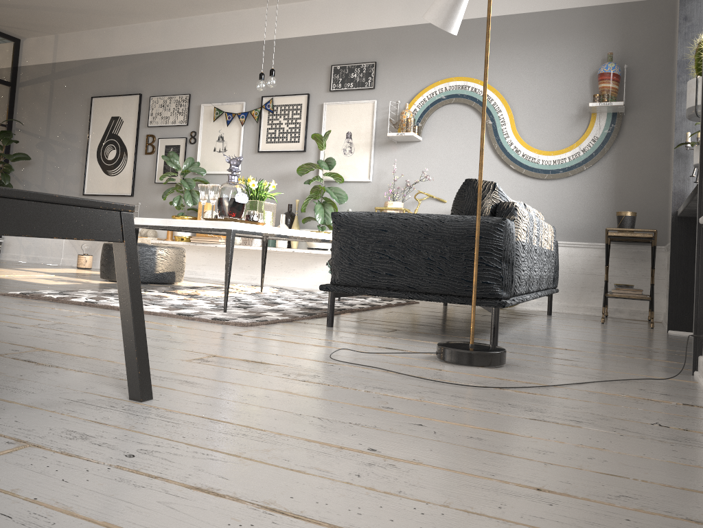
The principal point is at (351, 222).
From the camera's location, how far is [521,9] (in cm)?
545

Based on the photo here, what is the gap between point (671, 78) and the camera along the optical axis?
193 inches

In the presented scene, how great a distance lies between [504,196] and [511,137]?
97.9 inches

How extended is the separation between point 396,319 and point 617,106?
2.67 m

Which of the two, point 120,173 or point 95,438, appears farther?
point 120,173

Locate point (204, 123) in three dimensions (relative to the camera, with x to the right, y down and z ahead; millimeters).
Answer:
(-1646, -1111, 6822)

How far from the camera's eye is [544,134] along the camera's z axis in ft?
17.3

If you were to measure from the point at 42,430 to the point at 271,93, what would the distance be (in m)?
5.64

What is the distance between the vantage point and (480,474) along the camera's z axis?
3.51ft

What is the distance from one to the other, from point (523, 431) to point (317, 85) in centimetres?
531

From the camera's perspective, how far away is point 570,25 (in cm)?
526

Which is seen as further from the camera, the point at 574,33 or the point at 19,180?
the point at 19,180

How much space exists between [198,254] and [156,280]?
4.95ft

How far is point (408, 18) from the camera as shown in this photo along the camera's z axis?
591 centimetres

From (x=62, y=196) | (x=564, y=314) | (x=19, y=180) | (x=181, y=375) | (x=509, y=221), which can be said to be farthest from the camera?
(x=19, y=180)

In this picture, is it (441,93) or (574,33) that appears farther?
(441,93)

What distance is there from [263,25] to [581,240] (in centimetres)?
399

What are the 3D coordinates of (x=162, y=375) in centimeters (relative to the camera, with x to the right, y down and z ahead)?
(-53, 43, 171)

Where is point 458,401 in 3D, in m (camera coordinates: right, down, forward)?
(0.28, 0.47, 1.61)

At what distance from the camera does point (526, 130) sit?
535 cm

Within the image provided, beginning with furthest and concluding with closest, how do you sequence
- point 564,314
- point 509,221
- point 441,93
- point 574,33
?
point 441,93 > point 574,33 > point 564,314 > point 509,221

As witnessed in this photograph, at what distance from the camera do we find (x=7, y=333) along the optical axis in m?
2.24

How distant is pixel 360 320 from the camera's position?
350cm
